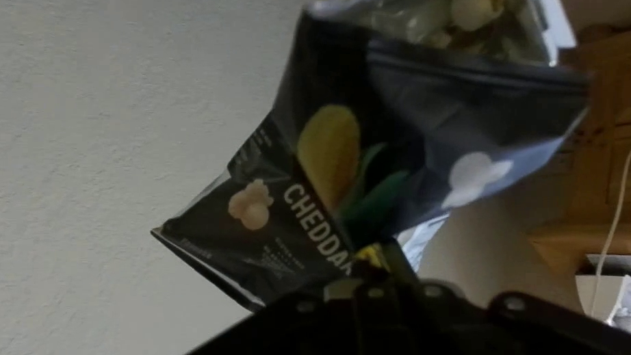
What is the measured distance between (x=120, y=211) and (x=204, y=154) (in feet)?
0.434

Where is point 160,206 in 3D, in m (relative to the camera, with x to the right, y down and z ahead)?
(-0.185, 0.034, 0.588)

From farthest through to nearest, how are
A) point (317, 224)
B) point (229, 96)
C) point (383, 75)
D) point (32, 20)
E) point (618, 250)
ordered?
point (618, 250) → point (229, 96) → point (32, 20) → point (317, 224) → point (383, 75)

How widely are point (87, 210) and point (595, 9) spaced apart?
3.503 feet

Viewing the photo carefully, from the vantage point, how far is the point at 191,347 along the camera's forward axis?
58.7 cm

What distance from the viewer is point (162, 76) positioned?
60.7 centimetres

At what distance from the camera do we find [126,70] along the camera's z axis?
57.5 centimetres

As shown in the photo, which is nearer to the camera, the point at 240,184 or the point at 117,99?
the point at 240,184

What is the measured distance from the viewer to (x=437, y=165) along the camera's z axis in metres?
0.136

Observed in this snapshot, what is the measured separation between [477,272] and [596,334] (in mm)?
1018

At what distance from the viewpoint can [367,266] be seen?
0.147 m

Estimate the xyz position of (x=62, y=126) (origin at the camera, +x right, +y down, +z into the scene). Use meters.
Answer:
(-0.267, -0.053, 0.520)

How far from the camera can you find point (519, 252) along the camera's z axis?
3.937 feet

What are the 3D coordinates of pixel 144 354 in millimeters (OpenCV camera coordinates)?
(-194, 200, 547)

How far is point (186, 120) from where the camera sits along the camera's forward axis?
627 mm

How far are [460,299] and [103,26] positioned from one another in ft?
1.803

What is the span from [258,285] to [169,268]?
455 mm

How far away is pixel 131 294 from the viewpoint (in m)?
0.548

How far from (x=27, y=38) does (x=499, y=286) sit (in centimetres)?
101.3

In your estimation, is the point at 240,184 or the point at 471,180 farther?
the point at 240,184

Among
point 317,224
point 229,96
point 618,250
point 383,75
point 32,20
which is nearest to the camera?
point 383,75

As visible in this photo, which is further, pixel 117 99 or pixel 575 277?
pixel 575 277

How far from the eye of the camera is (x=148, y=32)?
1.960 ft
